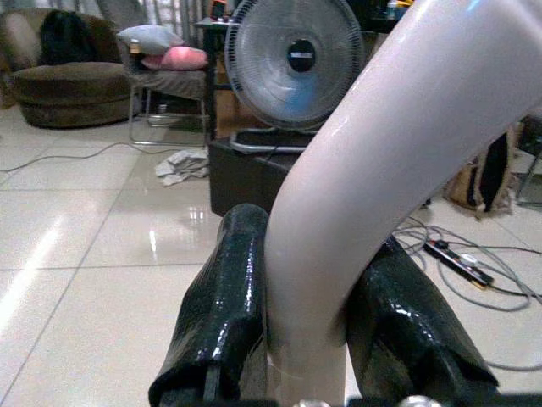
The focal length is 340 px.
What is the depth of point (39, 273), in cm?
100.3
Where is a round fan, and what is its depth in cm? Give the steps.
Location: (294, 51)
Endpoints: (226, 64), (359, 64)
Span in pixels = 359 - 226 = 133 px
True span: about 41.8 cm
Distance from the camera = focal length * true span / span in pixels = 340 * 41.8 / 133 = 106.9 cm
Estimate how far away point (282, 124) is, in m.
1.117
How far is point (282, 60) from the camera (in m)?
1.030
